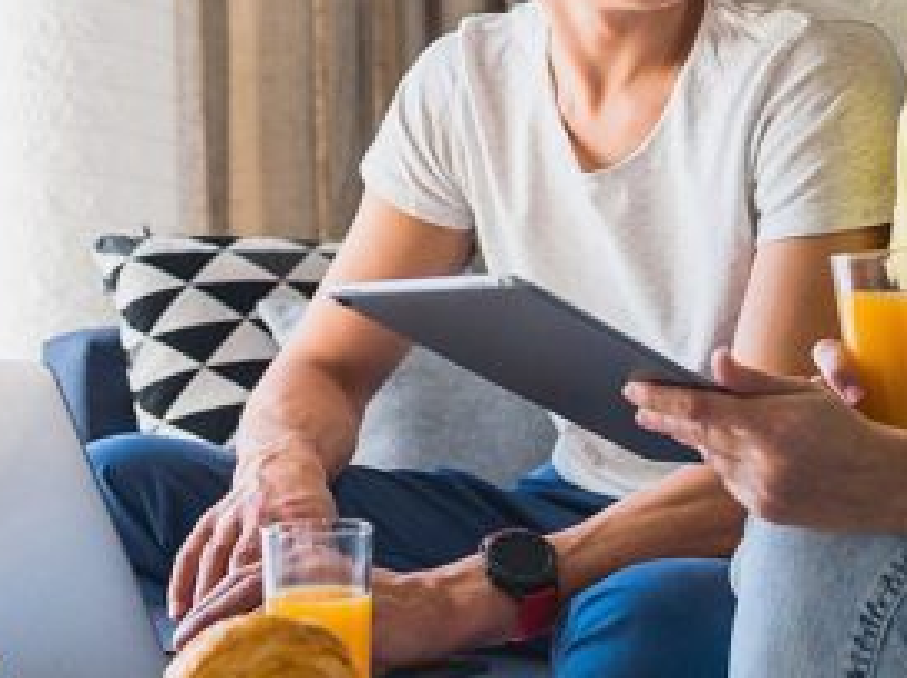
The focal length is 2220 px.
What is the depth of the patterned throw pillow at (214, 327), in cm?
257.2
